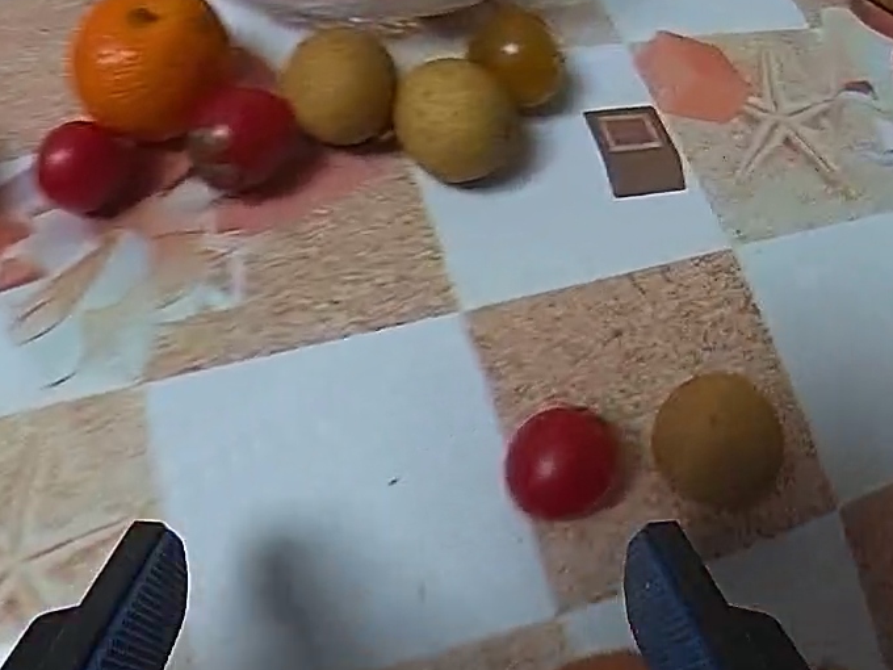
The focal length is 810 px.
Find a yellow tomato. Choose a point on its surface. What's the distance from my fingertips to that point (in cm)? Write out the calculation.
Where the fingertips would meet: pixel (402, 534), depth ~ 13.1 cm
Yellow tomato: pixel (514, 58), depth ~ 17.1 cm
Forward = object depth - fingertip depth = 17.1 - 13.1 = 4.0 cm
Right of the fingertips ~ 2.4 cm
Down from the fingertips ~ -9.3 cm
Straight-line distance = sqrt(forward**2 + right**2 + down**2) = sqrt(4.0**2 + 2.4**2 + (-9.3)**2) = 10.4 cm
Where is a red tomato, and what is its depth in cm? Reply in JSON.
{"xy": [562, 460], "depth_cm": 13.7}
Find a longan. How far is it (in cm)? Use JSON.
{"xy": [716, 442], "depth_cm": 13.7}
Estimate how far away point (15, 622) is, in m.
0.133
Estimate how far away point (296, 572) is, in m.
0.141
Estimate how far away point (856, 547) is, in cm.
14.7
